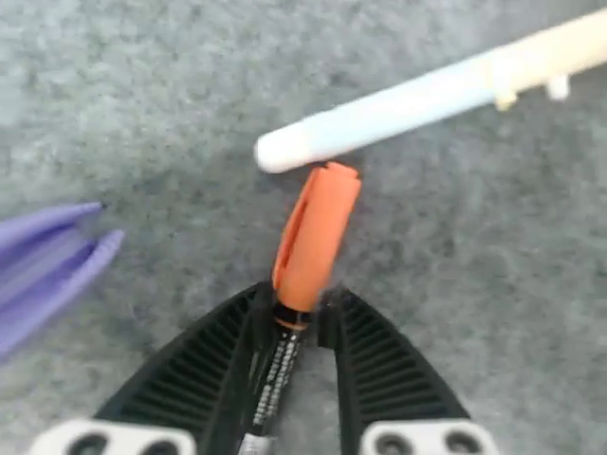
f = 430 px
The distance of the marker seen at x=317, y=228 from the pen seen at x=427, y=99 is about four centimetres.
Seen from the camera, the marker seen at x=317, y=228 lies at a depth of eleven centimetres.
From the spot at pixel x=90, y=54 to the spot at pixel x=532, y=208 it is thirteen centimetres.
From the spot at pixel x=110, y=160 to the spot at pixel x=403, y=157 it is eight centimetres.
